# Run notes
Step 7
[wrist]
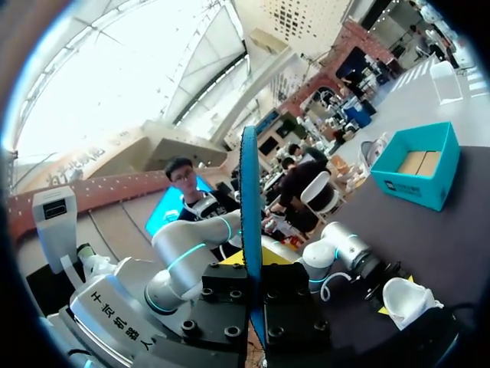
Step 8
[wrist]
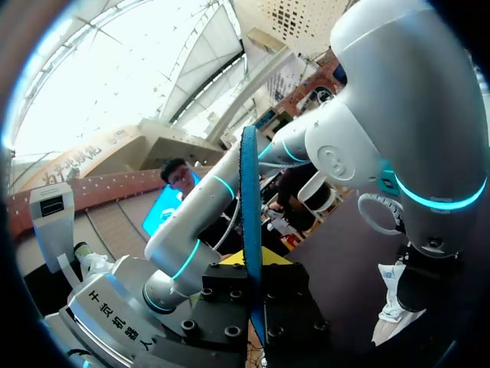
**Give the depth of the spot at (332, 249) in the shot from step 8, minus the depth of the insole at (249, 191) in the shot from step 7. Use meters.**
0.56 meters.

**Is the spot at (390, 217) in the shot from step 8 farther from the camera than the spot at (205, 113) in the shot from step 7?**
No.

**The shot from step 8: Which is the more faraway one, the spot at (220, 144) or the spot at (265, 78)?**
The spot at (220, 144).

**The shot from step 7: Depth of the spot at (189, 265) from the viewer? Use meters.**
0.30 meters.

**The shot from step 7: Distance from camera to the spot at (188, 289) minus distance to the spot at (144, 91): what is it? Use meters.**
-3.17 meters.

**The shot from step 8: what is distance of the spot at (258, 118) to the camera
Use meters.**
7.03 meters.

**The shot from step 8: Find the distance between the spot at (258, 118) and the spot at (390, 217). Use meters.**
7.38 meters.

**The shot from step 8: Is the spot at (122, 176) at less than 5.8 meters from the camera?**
Yes.

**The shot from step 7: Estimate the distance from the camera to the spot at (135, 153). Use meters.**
3.89 meters.

